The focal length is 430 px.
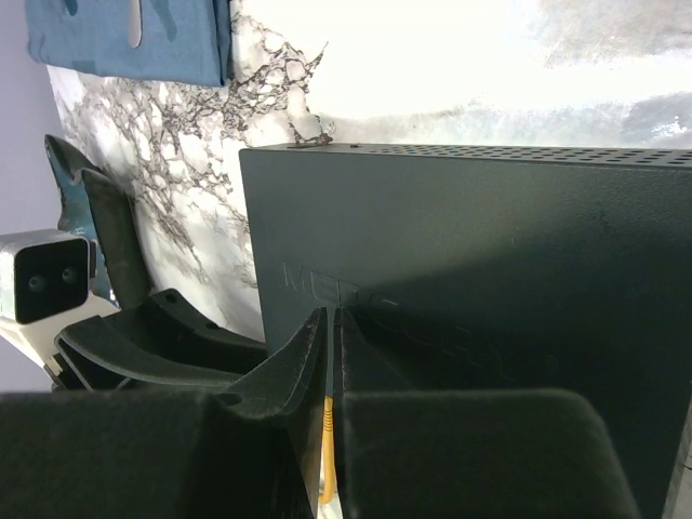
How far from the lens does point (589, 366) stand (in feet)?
0.299

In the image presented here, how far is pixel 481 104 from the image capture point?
119mm

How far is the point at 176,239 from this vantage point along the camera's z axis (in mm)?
331

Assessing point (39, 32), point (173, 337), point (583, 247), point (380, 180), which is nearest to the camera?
point (583, 247)

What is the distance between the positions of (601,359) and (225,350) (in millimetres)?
188

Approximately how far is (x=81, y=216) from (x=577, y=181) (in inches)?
19.89

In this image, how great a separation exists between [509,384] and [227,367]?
0.165m

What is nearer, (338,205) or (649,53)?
(649,53)

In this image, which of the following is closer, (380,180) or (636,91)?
(636,91)

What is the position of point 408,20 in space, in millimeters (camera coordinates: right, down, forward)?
(18, -74, 129)

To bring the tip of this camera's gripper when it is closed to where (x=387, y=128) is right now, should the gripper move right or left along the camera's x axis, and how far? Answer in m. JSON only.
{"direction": "right", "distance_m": 0.019}

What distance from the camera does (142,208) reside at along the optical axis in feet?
1.228

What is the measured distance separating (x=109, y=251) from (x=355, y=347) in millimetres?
337

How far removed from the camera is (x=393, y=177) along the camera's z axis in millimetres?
117

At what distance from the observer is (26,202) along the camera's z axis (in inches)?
21.46

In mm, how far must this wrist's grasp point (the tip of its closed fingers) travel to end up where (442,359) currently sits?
43

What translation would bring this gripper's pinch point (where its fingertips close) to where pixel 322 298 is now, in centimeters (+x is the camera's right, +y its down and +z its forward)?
(-0.4, -0.6, 1.0)

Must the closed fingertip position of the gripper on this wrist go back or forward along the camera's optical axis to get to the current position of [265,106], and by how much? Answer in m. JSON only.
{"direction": "forward", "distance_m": 0.047}

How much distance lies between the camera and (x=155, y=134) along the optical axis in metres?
0.303

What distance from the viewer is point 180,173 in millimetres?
289

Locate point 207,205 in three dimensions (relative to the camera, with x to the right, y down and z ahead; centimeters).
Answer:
(-9.1, -3.6, 27.1)

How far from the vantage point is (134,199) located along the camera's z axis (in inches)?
15.11

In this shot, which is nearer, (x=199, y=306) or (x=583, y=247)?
(x=583, y=247)

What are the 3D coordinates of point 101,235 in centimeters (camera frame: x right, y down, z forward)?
(-21.0, -2.3, 35.7)

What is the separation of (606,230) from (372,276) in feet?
0.227

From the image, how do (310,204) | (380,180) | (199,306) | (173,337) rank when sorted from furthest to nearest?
(199,306)
(173,337)
(310,204)
(380,180)

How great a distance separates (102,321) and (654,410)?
0.227m
